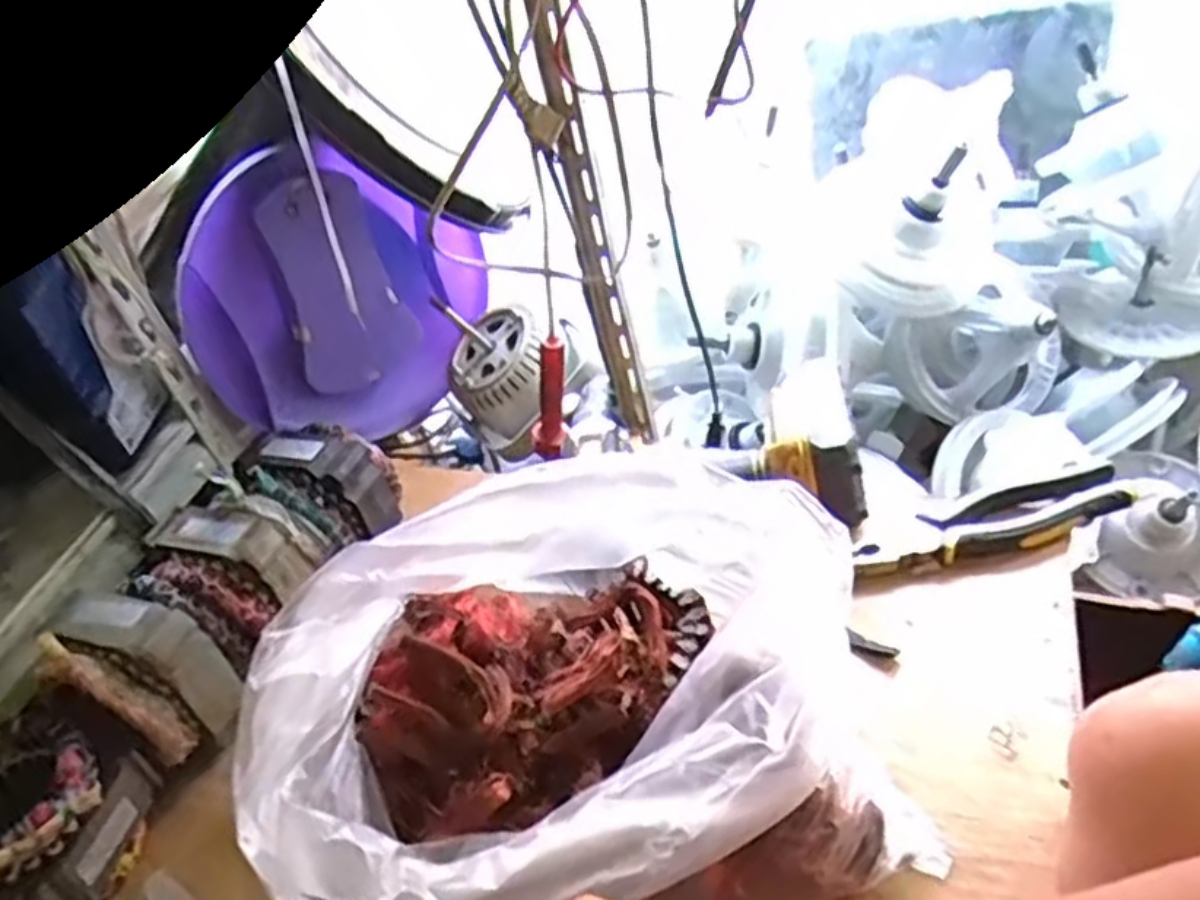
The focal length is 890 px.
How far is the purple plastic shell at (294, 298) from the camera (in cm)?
78.3
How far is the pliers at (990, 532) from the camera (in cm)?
59.0
